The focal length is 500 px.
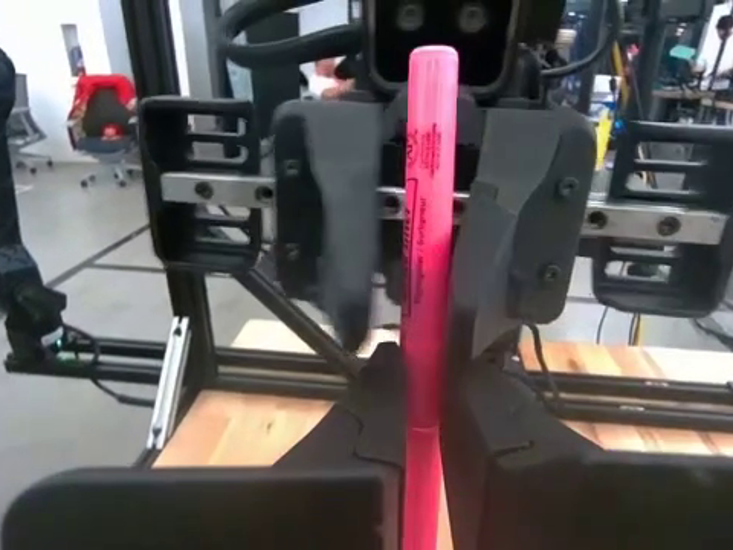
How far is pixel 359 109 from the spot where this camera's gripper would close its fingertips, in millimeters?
70

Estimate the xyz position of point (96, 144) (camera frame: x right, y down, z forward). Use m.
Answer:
(-2.718, -1.318, 4.960)

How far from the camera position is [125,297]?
2.728m

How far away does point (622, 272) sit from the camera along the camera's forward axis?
166 millimetres

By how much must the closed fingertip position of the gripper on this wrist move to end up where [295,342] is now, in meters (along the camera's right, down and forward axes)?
(-0.115, 0.081, 0.621)

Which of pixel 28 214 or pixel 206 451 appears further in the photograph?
pixel 28 214

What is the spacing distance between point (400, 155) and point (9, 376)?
2.429m

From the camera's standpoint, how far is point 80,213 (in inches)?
160.57

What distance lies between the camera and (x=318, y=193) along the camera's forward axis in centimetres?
14.0

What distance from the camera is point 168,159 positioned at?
6.44 inches

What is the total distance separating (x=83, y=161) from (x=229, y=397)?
18.202 ft

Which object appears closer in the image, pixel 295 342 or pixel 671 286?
pixel 671 286

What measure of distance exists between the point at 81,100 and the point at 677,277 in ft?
19.327

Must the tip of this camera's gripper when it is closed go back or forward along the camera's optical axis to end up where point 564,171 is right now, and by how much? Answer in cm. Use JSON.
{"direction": "forward", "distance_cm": 1.8}

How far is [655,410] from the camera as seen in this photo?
0.598 m

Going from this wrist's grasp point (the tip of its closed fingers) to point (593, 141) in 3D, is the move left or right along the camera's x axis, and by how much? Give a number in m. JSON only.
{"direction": "right", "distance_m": 0.048}

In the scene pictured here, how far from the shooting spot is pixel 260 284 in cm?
56.9

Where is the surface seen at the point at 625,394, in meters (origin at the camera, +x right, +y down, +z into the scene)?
(0.333, 0.154, 0.632)

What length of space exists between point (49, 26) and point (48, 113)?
2.719 ft

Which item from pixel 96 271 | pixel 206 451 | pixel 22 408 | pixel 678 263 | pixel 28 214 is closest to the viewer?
pixel 678 263

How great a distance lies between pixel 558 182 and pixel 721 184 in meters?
0.059

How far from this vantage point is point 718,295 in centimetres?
15.3

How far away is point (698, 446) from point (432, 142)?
2.079ft

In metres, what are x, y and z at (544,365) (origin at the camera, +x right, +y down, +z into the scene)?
(0.241, 0.123, 0.667)

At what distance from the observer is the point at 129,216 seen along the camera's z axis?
400.8cm

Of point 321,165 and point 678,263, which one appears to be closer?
point 321,165

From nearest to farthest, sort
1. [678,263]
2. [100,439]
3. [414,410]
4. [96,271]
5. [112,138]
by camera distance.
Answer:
[414,410] → [678,263] → [100,439] → [96,271] → [112,138]
